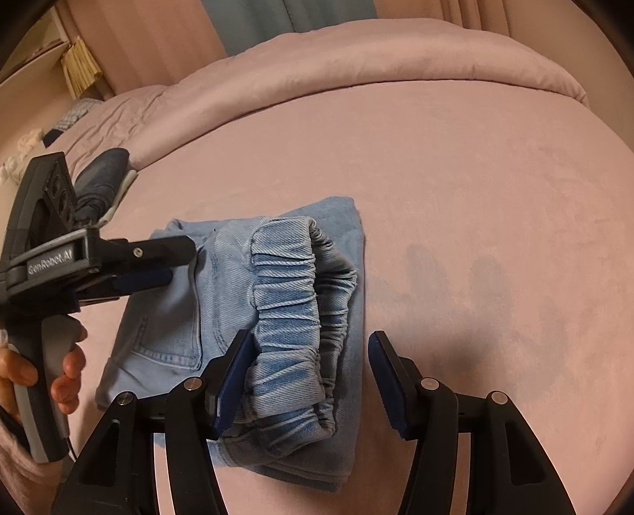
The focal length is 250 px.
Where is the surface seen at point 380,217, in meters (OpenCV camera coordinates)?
(0.046, -0.030, 0.180)

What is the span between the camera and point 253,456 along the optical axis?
0.080 metres

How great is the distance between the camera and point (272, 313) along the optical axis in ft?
0.338

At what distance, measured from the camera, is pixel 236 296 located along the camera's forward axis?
11.7 cm

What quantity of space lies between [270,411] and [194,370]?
0.069m

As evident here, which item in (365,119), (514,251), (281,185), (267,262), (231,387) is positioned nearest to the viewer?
(231,387)

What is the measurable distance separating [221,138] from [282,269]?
1.354ft

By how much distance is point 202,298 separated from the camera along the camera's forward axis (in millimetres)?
137

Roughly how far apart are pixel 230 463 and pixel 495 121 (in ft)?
1.334

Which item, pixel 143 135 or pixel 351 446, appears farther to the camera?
pixel 143 135

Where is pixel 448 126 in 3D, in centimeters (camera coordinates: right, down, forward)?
(15.3, -15.5, 23.6)

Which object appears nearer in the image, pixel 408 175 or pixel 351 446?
pixel 351 446

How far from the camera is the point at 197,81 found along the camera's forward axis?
71.1 centimetres

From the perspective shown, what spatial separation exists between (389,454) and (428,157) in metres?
0.236

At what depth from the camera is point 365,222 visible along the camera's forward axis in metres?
0.181

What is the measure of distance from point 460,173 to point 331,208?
0.121m

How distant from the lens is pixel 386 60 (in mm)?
332

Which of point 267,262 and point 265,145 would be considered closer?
point 267,262

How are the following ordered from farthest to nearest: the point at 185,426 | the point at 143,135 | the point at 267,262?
the point at 143,135
the point at 267,262
the point at 185,426

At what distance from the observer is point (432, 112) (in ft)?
0.864

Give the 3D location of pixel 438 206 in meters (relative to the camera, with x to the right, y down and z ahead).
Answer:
(0.091, -0.039, 0.170)

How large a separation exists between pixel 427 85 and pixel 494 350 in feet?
1.376

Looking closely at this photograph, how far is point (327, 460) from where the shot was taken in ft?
0.286
